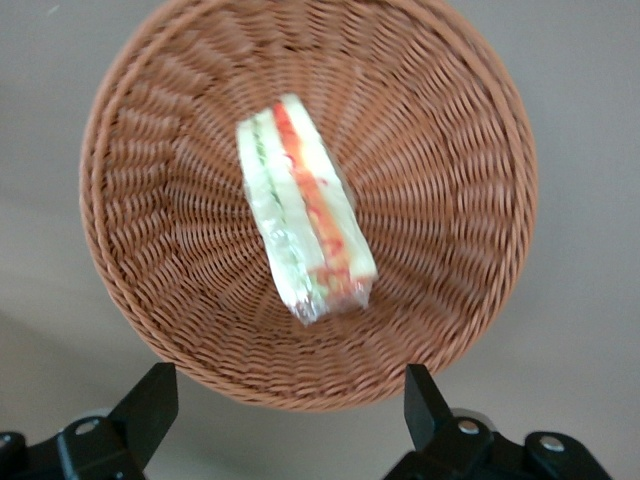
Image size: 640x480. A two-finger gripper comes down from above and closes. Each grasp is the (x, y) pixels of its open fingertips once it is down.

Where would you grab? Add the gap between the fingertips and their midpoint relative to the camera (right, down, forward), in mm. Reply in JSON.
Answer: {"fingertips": [[255, 253], [358, 190]], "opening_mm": 64, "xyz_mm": [-9, -12, 204]}

